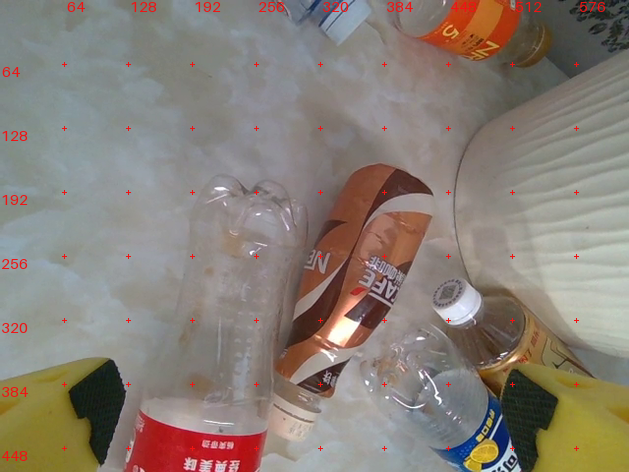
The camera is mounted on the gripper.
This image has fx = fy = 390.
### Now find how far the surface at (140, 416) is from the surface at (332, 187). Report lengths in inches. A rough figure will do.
Approx. 7 inches.

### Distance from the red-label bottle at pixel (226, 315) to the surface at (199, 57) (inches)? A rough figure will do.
Approx. 6 inches.

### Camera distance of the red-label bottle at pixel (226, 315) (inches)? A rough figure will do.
Approx. 7 inches.

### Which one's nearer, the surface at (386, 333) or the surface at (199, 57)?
The surface at (199, 57).

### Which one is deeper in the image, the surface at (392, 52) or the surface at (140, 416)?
The surface at (392, 52).

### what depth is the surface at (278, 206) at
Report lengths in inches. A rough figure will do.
Approx. 8 inches.

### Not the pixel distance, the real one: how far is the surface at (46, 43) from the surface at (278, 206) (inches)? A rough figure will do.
Approx. 6 inches.

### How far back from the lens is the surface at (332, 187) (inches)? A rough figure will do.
Approx. 11 inches.

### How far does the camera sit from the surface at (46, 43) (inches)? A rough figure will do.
Approx. 8 inches.

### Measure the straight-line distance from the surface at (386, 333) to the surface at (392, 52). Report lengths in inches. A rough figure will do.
Approx. 9 inches.

